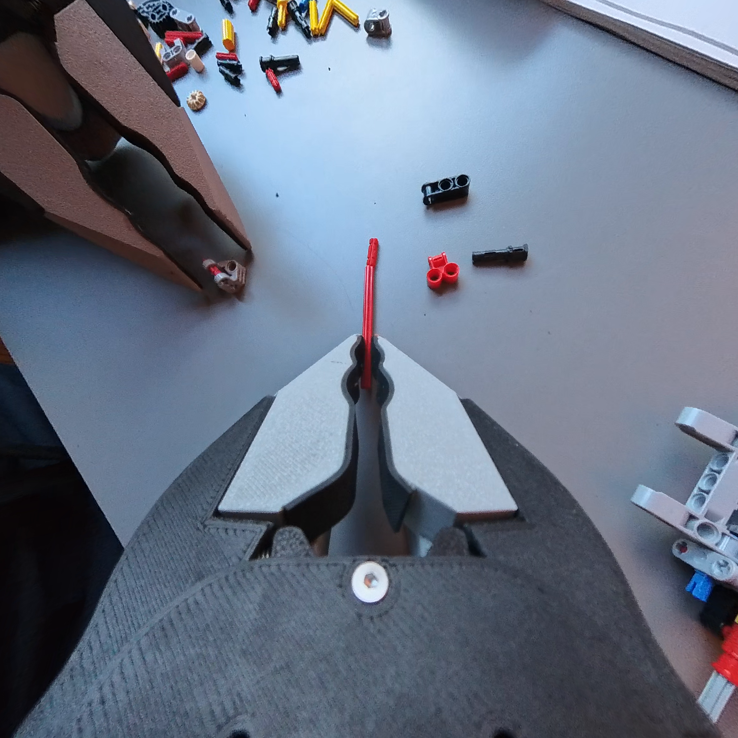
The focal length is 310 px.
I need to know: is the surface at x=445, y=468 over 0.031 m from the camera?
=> Yes
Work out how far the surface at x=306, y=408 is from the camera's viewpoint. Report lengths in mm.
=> Roughly 92 mm from the viewpoint.
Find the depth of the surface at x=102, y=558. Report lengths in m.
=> It's about 0.181 m away.
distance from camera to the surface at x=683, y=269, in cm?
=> 13.2 cm or so.
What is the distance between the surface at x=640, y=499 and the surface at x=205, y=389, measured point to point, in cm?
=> It's about 19.8 cm.
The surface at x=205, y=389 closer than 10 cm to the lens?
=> No
